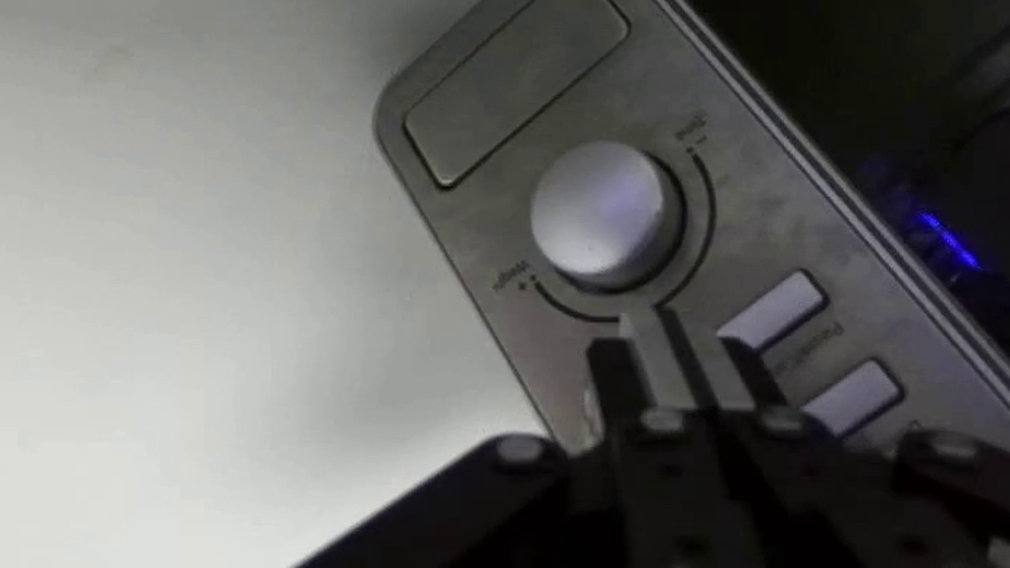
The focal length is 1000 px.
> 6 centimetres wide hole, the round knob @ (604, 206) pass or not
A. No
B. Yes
B.
